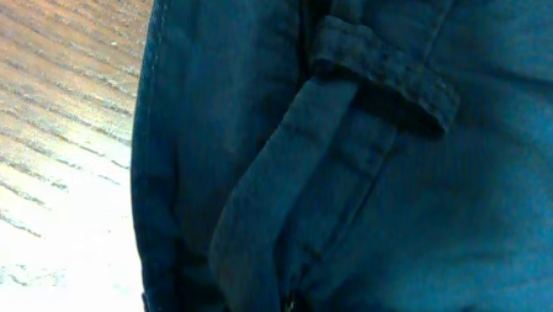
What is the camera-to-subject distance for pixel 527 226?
147mm

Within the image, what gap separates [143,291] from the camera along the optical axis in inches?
4.77

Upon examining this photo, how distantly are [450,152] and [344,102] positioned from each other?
4.3 cm

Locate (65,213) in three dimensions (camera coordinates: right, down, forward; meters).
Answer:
(-0.065, 0.018, 0.122)

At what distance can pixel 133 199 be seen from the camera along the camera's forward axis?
0.398 ft

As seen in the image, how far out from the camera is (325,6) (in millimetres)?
129

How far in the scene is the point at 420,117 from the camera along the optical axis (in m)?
0.137

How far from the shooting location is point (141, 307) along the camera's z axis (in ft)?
0.423

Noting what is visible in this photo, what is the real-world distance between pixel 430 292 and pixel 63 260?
12.6 centimetres

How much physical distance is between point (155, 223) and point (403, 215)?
0.084 metres

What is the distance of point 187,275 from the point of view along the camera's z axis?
12.6 cm

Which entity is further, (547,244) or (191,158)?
(547,244)

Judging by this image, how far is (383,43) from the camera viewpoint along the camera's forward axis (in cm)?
13.2

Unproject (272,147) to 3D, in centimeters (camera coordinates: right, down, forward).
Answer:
(-0.1, -0.3, 12.7)

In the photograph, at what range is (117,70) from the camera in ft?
0.389

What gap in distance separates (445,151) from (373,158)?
26 millimetres

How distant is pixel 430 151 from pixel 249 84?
0.067m

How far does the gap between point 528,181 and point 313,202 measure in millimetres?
80

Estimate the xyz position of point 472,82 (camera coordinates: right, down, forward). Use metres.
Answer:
(0.067, -0.025, 0.139)

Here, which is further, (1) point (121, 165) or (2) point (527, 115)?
(2) point (527, 115)

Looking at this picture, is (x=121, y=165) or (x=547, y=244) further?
(x=547, y=244)
